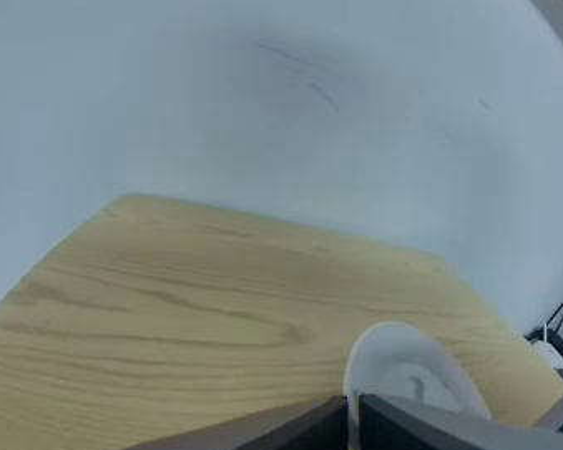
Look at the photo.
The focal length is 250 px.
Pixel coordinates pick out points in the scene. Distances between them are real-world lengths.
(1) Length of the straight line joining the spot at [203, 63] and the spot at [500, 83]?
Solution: They're about 49.5 cm apart.
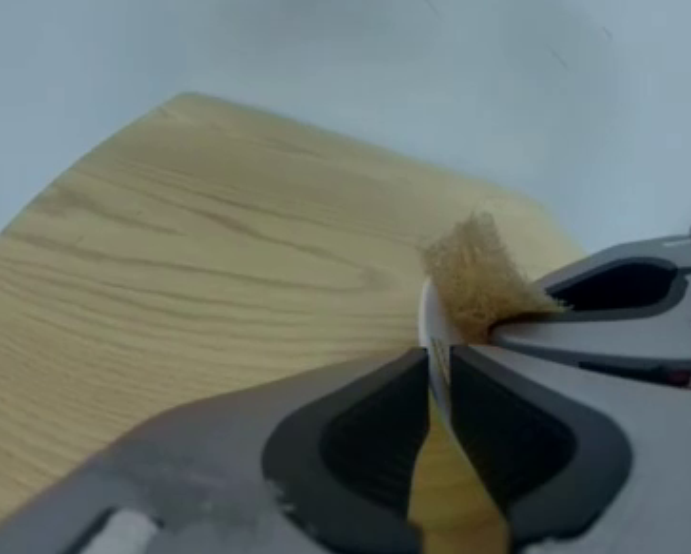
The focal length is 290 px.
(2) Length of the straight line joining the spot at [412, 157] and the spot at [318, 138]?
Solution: They're about 13.5 cm apart.
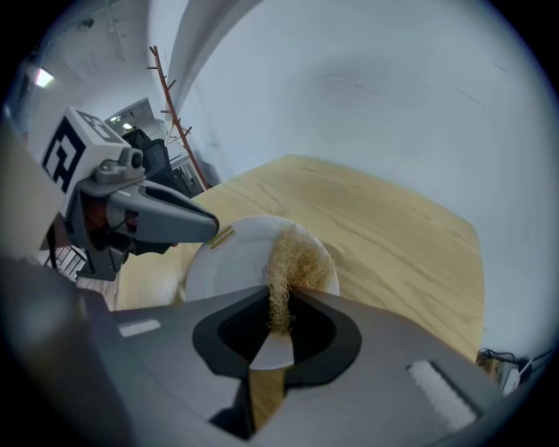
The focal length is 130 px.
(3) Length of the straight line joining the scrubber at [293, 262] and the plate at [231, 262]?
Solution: They're about 8.1 cm apart.
